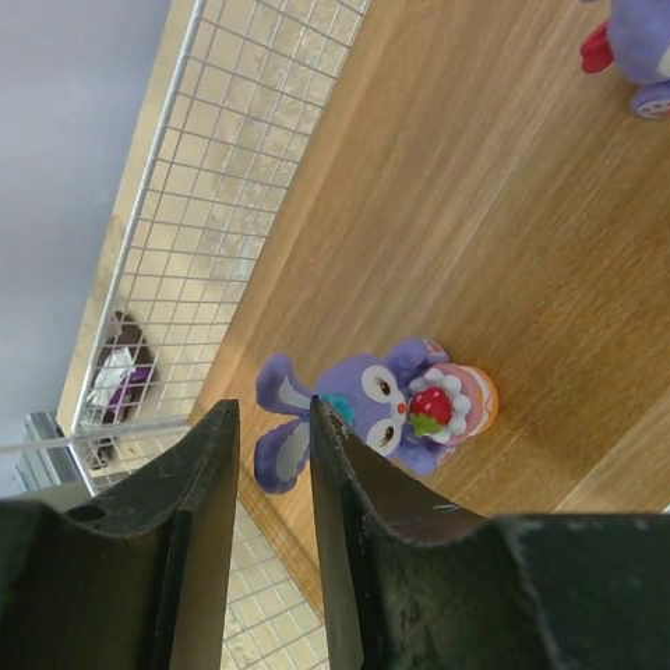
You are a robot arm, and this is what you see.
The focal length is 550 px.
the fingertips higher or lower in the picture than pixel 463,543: Higher.
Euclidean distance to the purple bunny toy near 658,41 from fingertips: 119 millimeters.
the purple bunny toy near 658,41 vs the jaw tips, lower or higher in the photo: Higher.
